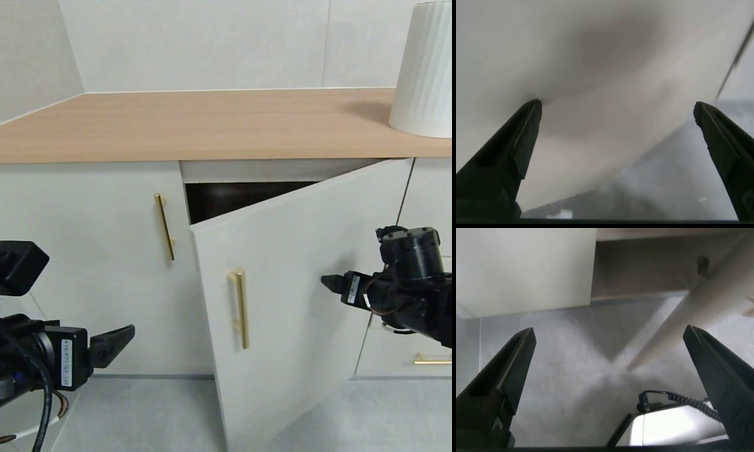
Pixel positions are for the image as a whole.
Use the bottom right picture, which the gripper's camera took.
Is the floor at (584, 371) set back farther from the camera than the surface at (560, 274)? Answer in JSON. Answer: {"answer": true}
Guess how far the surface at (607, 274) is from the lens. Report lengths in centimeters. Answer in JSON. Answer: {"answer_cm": 70}
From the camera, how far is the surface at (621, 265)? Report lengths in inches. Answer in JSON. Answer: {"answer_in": 28}
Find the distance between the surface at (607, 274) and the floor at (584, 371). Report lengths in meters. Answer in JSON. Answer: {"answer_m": 0.35}
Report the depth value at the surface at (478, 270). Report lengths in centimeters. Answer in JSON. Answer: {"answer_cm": 42}
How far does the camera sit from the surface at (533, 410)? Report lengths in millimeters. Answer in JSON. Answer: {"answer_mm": 679}
